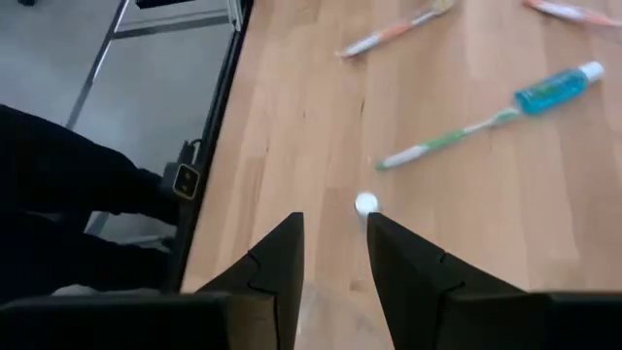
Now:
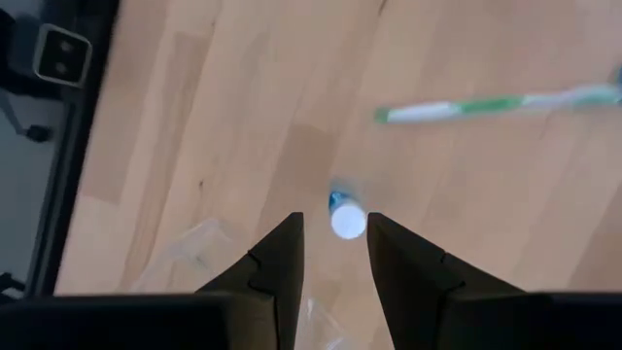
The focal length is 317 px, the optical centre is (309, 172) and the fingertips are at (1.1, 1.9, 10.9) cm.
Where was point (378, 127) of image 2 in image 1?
[380, 174]
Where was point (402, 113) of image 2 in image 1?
[393, 158]
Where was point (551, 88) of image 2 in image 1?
[479, 120]
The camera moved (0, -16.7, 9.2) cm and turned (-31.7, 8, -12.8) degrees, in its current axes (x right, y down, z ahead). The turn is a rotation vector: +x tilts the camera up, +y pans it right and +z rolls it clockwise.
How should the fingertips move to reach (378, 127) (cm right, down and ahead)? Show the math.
Same point in image 1: (380, 174)
Lens distortion: small
Without the rotation = (380, 174) rotated by (31.7, -8, 12.8) degrees = (360, -3)
Disparity in y = -3 - 127 = -130 px
Pixels from centre = -3 - 172 = -175 px
Depth = (focal length * move down - pixels from centre * move ahead) / disparity = (317 * (-16.7) - (-175) * 9.2) / (-130) = (-5293.9 - (-1610)) / (-130) = -3683.9 / (-130) = 28.3 cm
Right of the camera = (x - centre x) * depth / focal length = (378 - 309) * 28.3 / 317 = 6.2 cm
Down from the camera = (y - centre y) * depth / focal length = (127 - 172) * 28.3 / 317 = -4.0 cm
From the fingertips = (right, down, depth) - fingertips = (6.2, -4.0, 28.3) - (1.1, 1.9, 10.9) = (5.1, -5.9, 17.4) cm
If I closed now, would that point be between the fingertips? no
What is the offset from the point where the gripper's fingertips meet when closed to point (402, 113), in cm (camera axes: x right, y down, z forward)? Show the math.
Same point in image 1: (393, 158)
Lens distortion: small
Without the rotation = (393, 158) rotated by (31.7, -8, 12.8) degrees = (380, -19)
Disparity in y = -19 - 113 = -132 px
Pixels from centre = -19 - 172 = -191 px
Depth = (focal length * move down - pixels from centre * move ahead) / disparity = (317 * (-16.7) - (-191) * 9.2) / (-132) = (-5293.9 - (-1757.2)) / (-132) = -3536.7 / (-132) = 26.8 cm
Right of the camera = (x - centre x) * depth / focal length = (402 - 309) * 26.8 / 317 = 7.9 cm
Down from the camera = (y - centre y) * depth / focal length = (113 - 172) * 26.8 / 317 = -5.0 cm
From the fingertips = (right, down, depth) - fingertips = (7.9, -5.0, 26.8) - (1.1, 1.9, 10.9) = (6.8, -6.9, 15.9) cm
If I closed now, would that point be between the fingertips? no
